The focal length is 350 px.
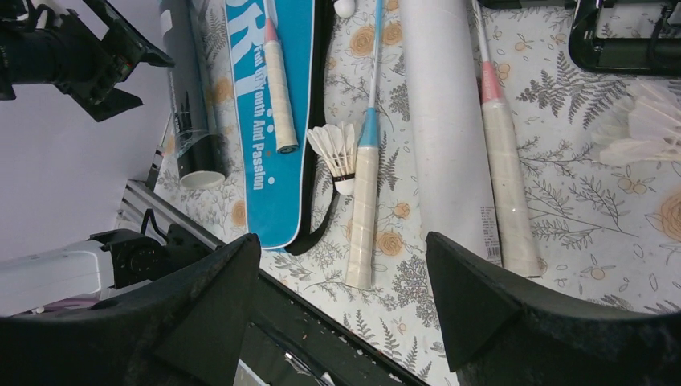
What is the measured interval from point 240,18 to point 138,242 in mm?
380

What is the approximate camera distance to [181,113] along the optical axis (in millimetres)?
540

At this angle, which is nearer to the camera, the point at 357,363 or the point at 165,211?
the point at 357,363

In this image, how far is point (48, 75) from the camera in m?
0.378

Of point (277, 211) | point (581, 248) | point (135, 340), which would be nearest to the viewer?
point (135, 340)

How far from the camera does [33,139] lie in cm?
59.8

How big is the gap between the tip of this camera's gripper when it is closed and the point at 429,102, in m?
0.213

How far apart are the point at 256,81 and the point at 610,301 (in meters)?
0.502

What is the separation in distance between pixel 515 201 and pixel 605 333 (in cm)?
28.3

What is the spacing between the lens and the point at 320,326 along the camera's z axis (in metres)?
0.432

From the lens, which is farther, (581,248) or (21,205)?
(21,205)

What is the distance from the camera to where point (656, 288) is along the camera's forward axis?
265 mm

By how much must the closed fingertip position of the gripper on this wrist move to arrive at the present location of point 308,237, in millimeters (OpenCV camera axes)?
(-44, 33, 293)

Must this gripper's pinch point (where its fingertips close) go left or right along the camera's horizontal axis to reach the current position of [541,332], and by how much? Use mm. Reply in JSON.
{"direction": "right", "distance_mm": 36}

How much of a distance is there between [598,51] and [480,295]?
29.8 cm

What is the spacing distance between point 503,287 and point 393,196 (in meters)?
0.311

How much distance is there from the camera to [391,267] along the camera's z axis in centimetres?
38.8

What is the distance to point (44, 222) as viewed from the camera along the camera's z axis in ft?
2.142

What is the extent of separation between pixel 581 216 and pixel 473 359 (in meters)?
0.264

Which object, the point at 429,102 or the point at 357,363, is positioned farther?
the point at 357,363

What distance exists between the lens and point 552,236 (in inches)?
12.05

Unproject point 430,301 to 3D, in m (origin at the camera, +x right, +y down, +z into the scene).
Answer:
(0.090, 0.109, 0.361)

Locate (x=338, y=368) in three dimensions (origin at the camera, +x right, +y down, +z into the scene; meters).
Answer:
(-0.006, 0.204, 0.411)

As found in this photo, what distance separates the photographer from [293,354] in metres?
0.449

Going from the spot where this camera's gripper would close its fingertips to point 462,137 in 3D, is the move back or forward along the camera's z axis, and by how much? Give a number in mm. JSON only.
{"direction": "forward", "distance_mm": 153}

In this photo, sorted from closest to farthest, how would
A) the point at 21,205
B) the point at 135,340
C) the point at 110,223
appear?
1. the point at 135,340
2. the point at 21,205
3. the point at 110,223

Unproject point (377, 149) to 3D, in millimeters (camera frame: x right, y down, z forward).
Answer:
(39, -55, 400)
